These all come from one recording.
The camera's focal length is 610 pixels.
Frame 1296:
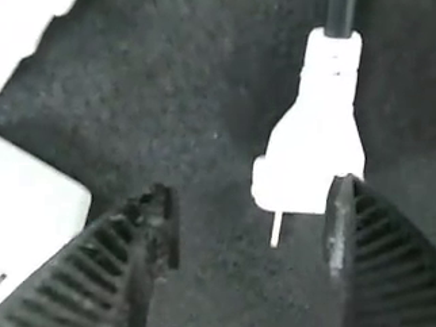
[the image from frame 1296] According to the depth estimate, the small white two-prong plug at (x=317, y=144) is 5.0 inches from the camera.
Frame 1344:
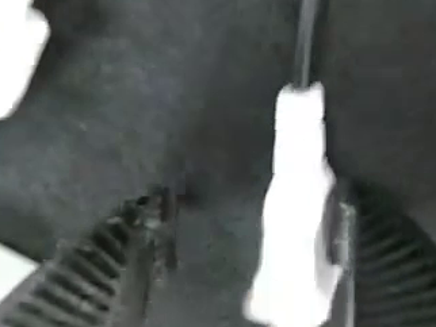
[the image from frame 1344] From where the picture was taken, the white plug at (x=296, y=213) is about 4.6 inches away.
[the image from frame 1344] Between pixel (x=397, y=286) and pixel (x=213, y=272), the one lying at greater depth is pixel (x=213, y=272).
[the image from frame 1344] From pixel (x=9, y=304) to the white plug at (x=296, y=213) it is 2.1 inches.
